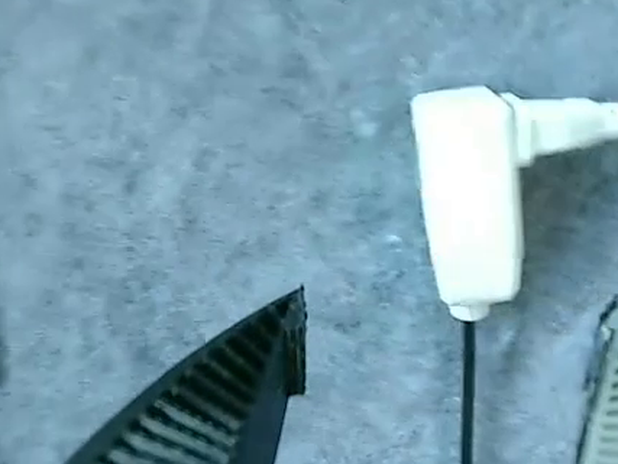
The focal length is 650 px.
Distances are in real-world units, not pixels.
How far is pixel x=573, y=383 located from pixel x=518, y=347? approx. 1.8cm
Range to the loose white two-prong plug near x=468, y=198? approx. 14.1cm
When you look at this picture and think about how far things are from the camera, which would you say is nearer, pixel x=280, y=200 or pixel x=196, y=370? pixel x=196, y=370
Tell me the distance between pixel x=280, y=200 and the loose white two-prong plug near x=468, y=198. approx. 6.0cm
Distance of pixel x=442, y=447 relative to pixel x=196, y=370? approx. 11.3cm
distance from camera to pixel x=530, y=58? approx. 15.9cm
I want to know how far pixel x=518, y=347 is from the camera. approx. 17.9cm
What is the true 3D distance from pixel x=353, y=45 to pixel x=530, y=58? approx. 4.4cm
